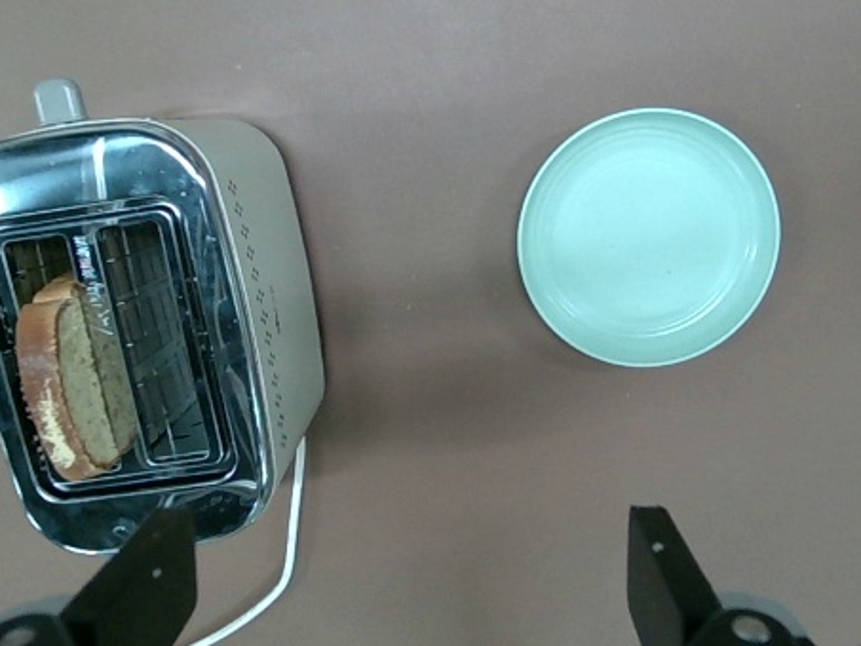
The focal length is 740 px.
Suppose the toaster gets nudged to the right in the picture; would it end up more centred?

yes

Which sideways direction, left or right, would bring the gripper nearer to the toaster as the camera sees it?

left

